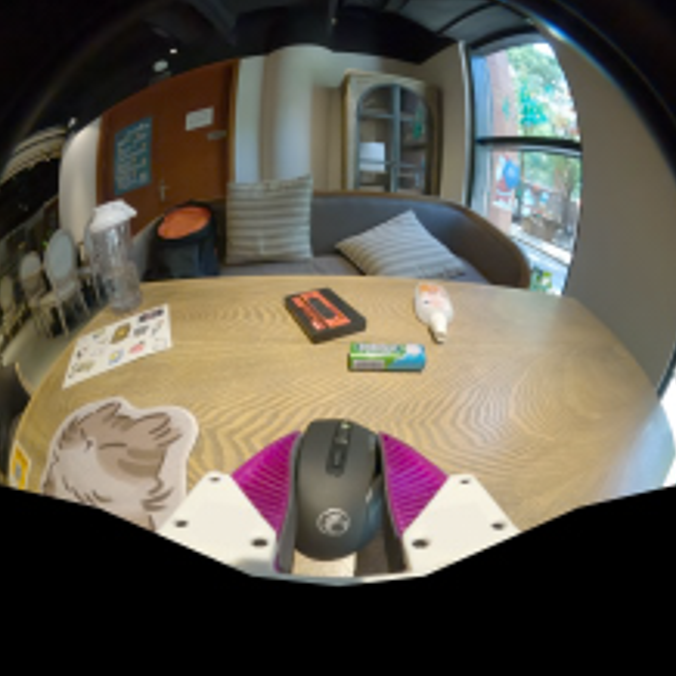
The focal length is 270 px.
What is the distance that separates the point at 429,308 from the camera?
1.286ft

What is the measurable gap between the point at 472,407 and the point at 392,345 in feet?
0.386

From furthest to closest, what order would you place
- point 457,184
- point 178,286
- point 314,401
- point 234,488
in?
1. point 457,184
2. point 178,286
3. point 314,401
4. point 234,488

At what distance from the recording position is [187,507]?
0.073 m

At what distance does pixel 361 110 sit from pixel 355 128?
0.743ft

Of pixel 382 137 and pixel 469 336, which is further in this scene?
pixel 382 137

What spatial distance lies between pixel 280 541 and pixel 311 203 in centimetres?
138.4

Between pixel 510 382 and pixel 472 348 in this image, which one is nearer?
pixel 510 382

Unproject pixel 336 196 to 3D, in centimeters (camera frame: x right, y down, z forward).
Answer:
(-0.8, -72.3, 126.1)

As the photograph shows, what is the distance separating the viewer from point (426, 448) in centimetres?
22.0

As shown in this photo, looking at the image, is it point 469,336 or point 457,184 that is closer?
point 469,336

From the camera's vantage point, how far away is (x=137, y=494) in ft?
0.499

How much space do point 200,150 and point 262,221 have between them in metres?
1.968

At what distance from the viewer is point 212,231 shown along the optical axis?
3.805 ft

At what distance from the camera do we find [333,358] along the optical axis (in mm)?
326

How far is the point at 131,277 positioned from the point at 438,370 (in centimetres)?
55.1

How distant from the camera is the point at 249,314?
1.335ft

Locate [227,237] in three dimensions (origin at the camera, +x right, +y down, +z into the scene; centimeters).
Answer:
(-54.0, -49.5, 119.2)

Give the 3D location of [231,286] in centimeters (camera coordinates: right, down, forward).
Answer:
(-21.0, -10.1, 50.0)

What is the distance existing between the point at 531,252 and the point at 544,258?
0.126 meters

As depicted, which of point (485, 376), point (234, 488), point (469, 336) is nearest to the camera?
point (234, 488)

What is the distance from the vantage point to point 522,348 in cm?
34.6

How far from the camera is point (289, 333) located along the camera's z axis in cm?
36.6
